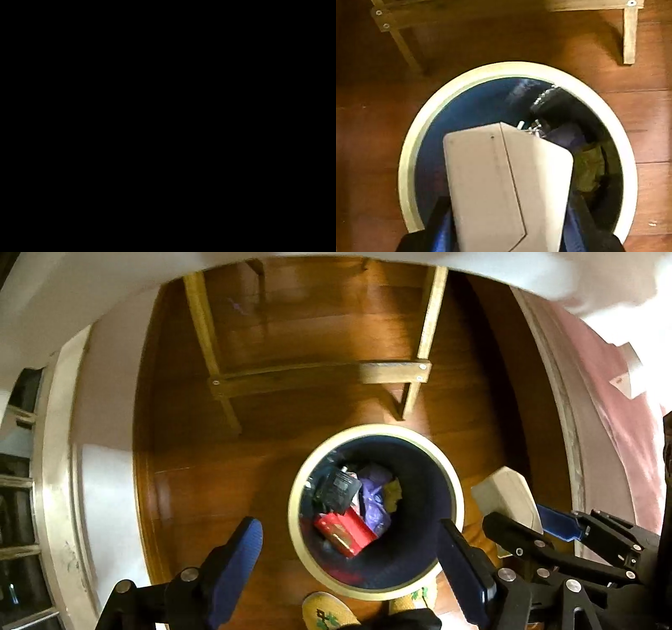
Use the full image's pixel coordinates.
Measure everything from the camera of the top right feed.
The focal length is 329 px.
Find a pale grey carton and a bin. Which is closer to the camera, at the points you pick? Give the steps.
Pale grey carton: at (510, 203), depth ≈ 11.4 cm
Bin: at (418, 125), depth ≈ 35.0 cm
Comparison: 11.4 < 35.0
Closer to the camera: pale grey carton
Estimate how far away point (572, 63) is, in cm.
56.9
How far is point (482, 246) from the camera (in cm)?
10.9
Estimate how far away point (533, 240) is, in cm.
11.0
